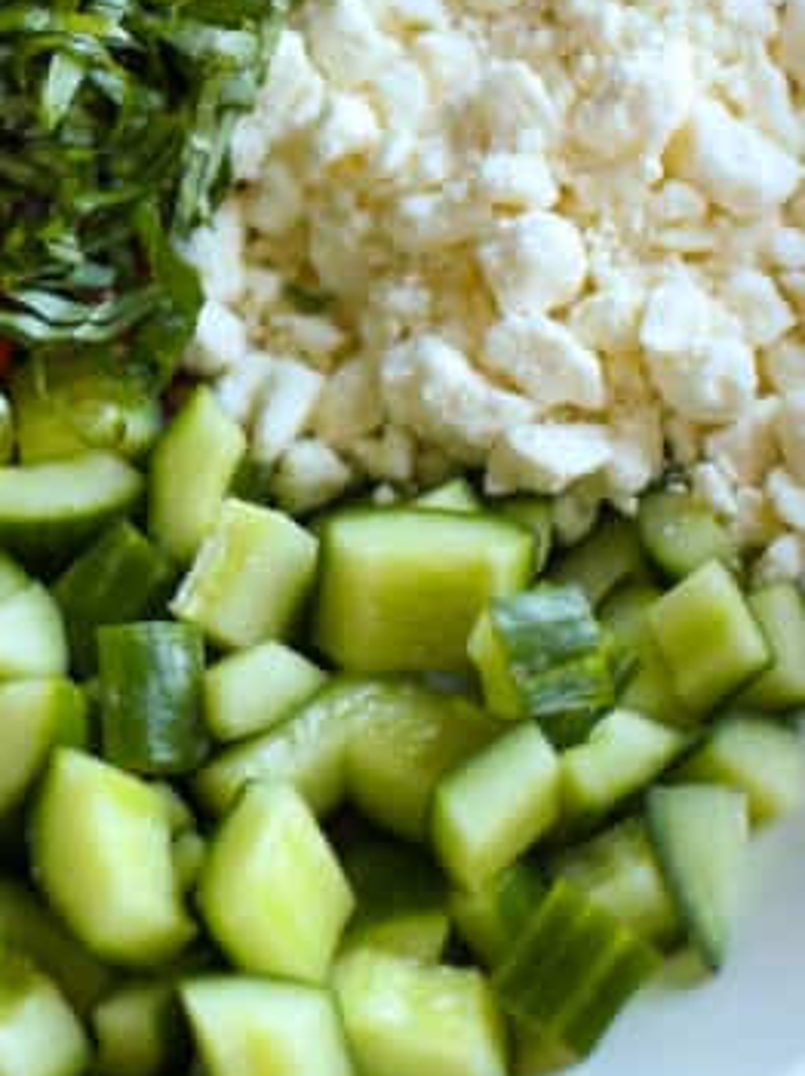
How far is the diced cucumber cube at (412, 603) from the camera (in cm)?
61.6
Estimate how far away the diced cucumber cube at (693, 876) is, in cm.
59.5
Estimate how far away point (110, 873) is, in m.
0.59
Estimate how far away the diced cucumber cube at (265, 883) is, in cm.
59.3
